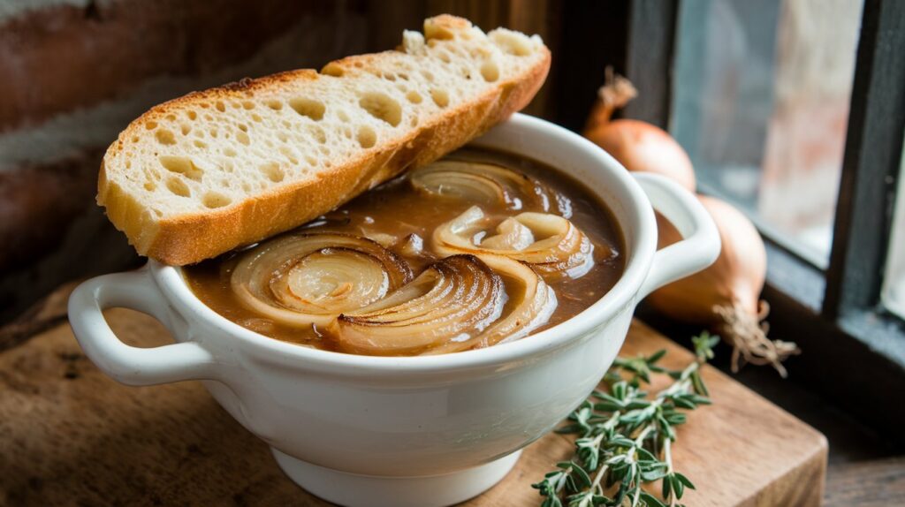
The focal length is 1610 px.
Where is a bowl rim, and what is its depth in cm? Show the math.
Position in the image: (478, 355)
Endpoints: (206, 344), (655, 236)
Apparent size = √((655 − 206)² + (344 − 236)²) = 462 px
Actual size ≈ 12.5 cm
Distance from the camera = focal length × actual size ÷ apparent size = 1610 × 12.5 ÷ 462 = 43.6 cm
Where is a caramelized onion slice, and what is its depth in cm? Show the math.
Position in the image: (315, 276)
Endpoints: (231, 283), (409, 269)
Apparent size = √((409 − 231)² + (283 − 269)²) = 179 px
Actual size ≈ 5.1 cm
Distance from the camera = focal length × actual size ÷ apparent size = 1610 × 5.1 ÷ 179 = 45.9 cm
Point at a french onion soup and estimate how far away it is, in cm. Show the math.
Position in the image: (426, 264)
Endpoints: (201, 300), (618, 231)
Apparent size = √((618 − 201)² + (300 − 231)²) = 423 px
Actual size ≈ 12.3 cm
Distance from the camera = focal length × actual size ÷ apparent size = 1610 × 12.3 ÷ 423 = 46.8 cm
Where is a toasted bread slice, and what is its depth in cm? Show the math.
Position in the image: (308, 139)
Endpoints: (109, 210), (547, 51)
Apparent size = √((547 − 109)² + (210 − 51)²) = 466 px
Actual size ≈ 14.2 cm
Distance from the camera = focal length × actual size ÷ apparent size = 1610 × 14.2 ÷ 466 = 49.1 cm
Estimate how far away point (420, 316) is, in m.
0.442
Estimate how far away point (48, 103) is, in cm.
60.2
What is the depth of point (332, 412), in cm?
42.8
